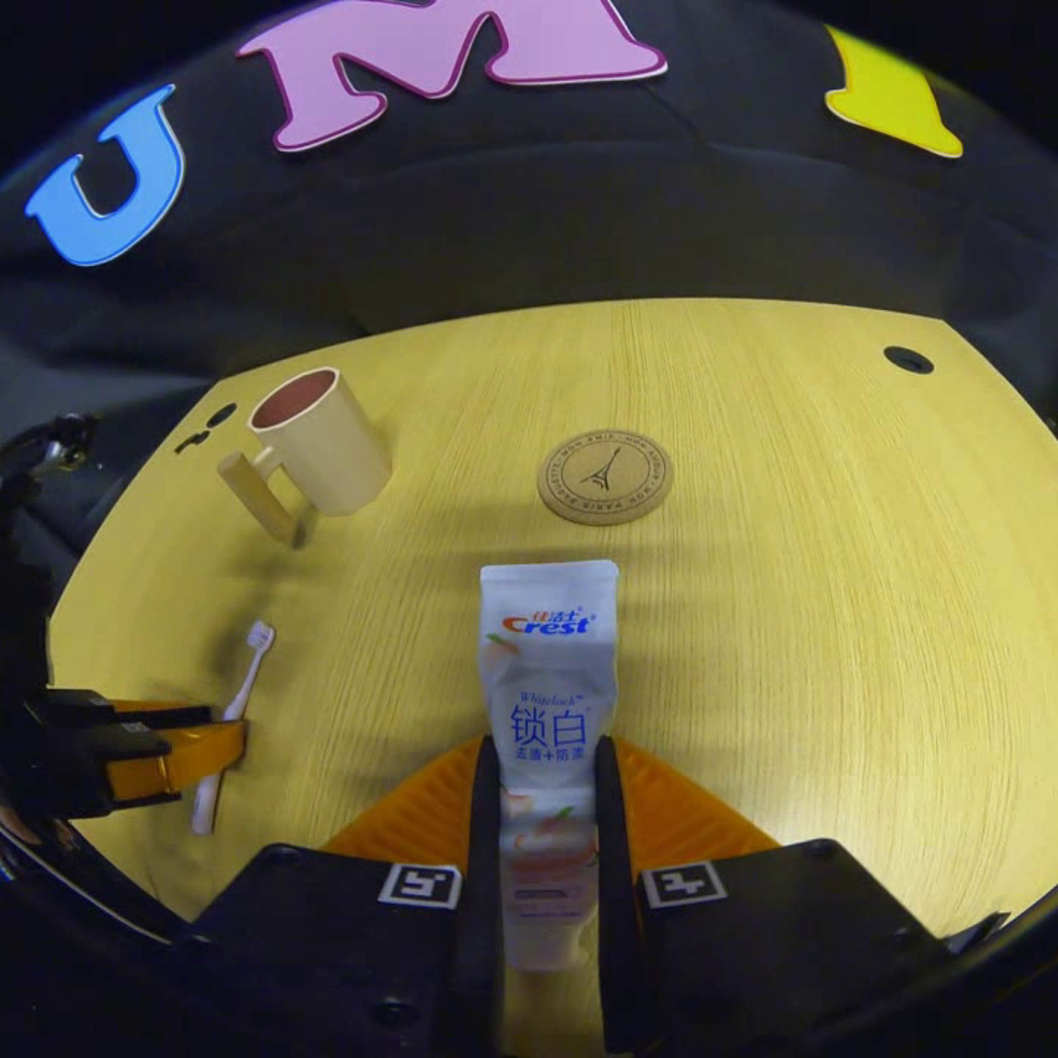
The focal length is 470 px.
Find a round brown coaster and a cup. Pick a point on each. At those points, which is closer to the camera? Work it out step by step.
Round brown coaster: pixel (609, 468), depth ≈ 32.5 cm
Cup: pixel (315, 431), depth ≈ 28.6 cm
Compare the depths: 28.6 < 32.5
Answer: cup
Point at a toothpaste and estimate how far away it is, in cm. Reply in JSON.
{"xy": [550, 604], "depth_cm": 14.6}
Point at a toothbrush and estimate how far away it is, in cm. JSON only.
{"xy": [263, 629], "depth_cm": 27.8}
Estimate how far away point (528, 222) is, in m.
0.38
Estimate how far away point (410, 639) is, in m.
0.27
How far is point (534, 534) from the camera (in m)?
0.30
